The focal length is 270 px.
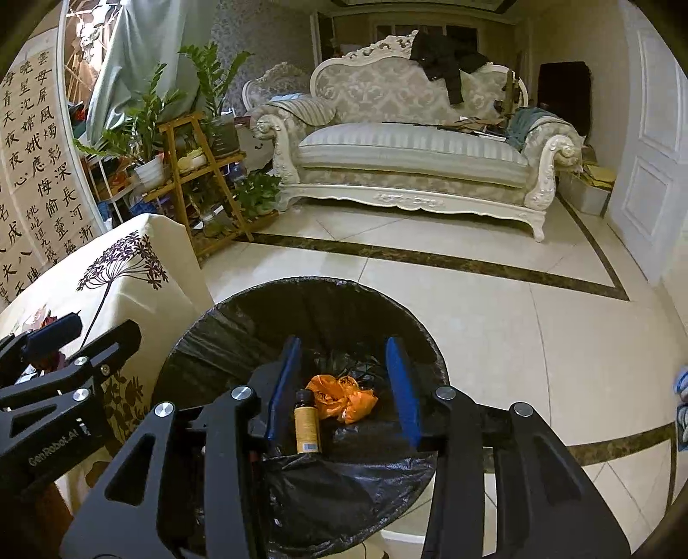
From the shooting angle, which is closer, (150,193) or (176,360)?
(176,360)

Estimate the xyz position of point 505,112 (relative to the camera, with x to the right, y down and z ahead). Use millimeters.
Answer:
(1032, -1055, 1223)

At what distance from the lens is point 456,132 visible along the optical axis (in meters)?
1.163

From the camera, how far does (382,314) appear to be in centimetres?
26.8

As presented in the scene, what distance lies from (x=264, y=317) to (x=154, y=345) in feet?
0.445

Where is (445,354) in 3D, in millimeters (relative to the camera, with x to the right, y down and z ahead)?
(335, 257, 817)

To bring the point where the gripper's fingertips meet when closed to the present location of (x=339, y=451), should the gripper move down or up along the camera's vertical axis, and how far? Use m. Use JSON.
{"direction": "down", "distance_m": 0.119}

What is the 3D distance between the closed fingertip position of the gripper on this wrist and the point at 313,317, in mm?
192

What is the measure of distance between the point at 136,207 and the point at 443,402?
64.39 inches

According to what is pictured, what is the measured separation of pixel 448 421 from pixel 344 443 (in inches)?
7.33

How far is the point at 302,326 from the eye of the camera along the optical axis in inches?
12.62

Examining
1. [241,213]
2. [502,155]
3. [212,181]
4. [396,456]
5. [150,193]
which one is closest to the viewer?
[396,456]

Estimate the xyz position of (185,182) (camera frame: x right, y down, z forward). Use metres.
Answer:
(-0.743, -0.443, 1.020)

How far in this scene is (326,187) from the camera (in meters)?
1.487

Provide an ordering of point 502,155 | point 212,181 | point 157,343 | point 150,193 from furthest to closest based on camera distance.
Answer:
1. point 212,181
2. point 502,155
3. point 150,193
4. point 157,343

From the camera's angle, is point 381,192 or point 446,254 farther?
point 381,192

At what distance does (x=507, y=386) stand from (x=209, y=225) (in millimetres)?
1568

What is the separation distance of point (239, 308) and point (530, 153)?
1.458 m

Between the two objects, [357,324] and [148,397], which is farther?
[357,324]

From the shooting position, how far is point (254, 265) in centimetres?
125.4

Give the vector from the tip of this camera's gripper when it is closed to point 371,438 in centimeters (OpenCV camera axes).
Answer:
(2.3, 10.8, 7.7)

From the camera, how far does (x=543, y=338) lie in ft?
2.570

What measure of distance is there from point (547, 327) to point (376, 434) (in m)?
0.987

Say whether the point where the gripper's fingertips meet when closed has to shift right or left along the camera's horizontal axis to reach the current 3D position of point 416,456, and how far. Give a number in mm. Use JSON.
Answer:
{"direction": "right", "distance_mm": 51}

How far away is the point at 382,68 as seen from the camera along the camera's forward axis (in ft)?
4.801

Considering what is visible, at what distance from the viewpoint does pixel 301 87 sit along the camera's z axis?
9.745ft

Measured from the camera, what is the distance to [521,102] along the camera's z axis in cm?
119.8
